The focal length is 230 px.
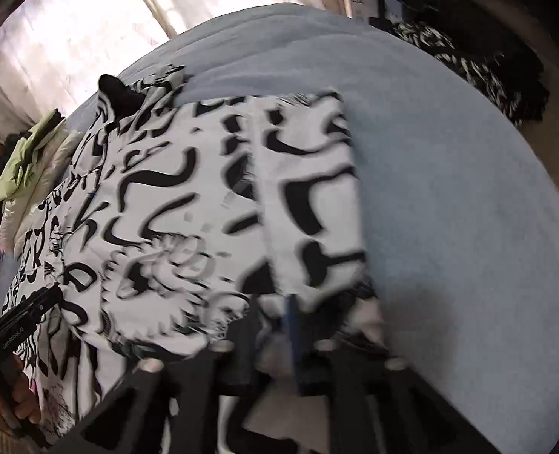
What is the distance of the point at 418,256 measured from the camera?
0.386ft

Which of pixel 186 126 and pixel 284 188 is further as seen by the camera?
pixel 186 126

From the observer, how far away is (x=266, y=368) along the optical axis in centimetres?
10.3

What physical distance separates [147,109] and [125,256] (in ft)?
0.854

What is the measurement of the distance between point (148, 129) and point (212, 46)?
0.354m

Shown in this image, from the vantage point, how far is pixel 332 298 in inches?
4.20

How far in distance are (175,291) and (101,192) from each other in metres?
0.210

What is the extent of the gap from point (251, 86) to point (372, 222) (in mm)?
244

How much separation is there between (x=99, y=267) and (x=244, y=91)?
0.265 meters

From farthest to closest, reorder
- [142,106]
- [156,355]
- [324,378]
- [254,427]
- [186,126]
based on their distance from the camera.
[142,106]
[186,126]
[156,355]
[254,427]
[324,378]

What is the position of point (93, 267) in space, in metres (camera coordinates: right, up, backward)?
(-0.185, -0.038, -0.172)

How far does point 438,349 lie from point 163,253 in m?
0.196

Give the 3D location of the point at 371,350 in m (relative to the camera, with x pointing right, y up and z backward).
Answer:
(0.043, -0.056, -0.090)

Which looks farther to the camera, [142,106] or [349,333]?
[142,106]

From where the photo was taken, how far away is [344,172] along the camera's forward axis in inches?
5.82

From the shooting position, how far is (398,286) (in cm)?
11.4

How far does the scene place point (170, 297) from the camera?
0.143 meters

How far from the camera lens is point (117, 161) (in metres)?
0.262

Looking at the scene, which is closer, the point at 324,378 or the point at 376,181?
the point at 324,378

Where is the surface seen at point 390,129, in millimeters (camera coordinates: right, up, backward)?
(95, 84, -169)

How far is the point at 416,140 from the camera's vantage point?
0.158 metres

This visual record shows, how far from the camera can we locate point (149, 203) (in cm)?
19.7

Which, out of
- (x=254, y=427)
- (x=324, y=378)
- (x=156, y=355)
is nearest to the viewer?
(x=324, y=378)
